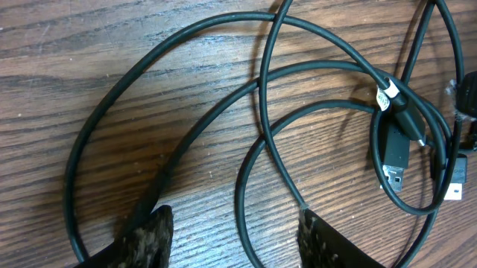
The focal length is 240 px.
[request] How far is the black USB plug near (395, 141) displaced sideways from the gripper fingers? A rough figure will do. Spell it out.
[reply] right: three inches
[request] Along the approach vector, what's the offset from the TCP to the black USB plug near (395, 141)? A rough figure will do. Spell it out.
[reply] two inches
